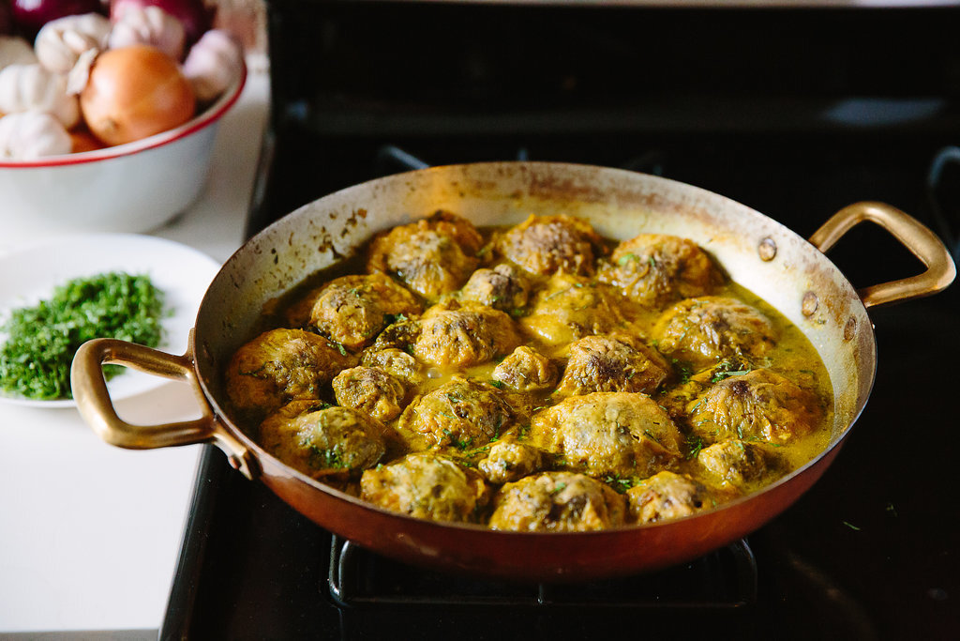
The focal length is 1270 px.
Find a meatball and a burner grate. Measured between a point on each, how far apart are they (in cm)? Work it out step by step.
Meatball: pixel (607, 434), depth ≈ 62.4 cm
Burner grate: pixel (449, 590), depth ≈ 63.1 cm
Gap in the image plane ≈ 11.0 cm
Depth gap = 63.1 - 62.4 = 0.7 cm
Straight-line distance = √(gap in the image plane² + depth gap²) = √(11.0² + 0.7²) = 11.0 cm
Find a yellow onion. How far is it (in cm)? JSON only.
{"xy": [135, 94], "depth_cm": 80.2}
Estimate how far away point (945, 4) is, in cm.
87.4
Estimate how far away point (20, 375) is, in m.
0.716
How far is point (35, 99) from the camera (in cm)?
79.2
